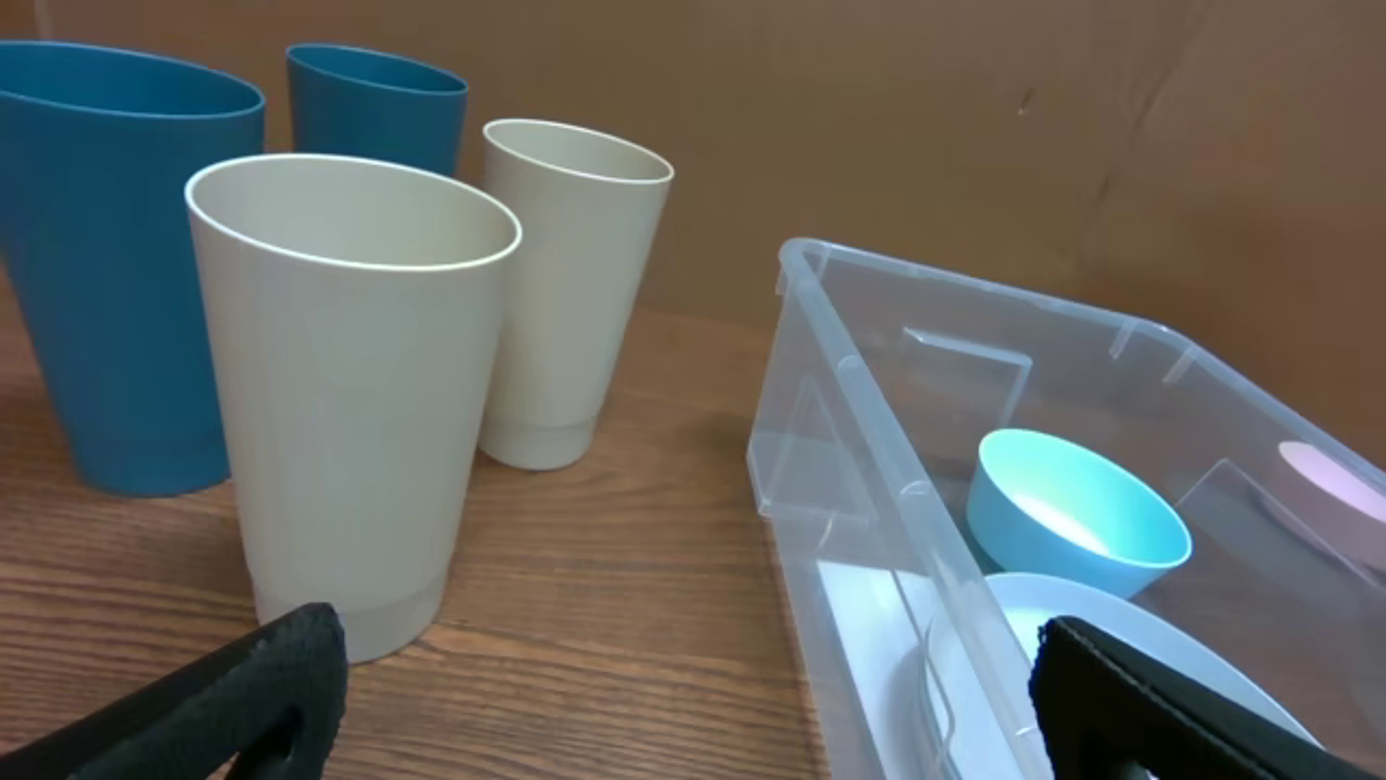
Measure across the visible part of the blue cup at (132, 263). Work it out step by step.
True size ≈ 17.9 cm
Edges: (132, 53), (132, 492)
Apparent size = 492 - 53 = 439 px
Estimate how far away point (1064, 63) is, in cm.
53.7
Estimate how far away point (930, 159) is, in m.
0.57
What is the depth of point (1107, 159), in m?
0.57
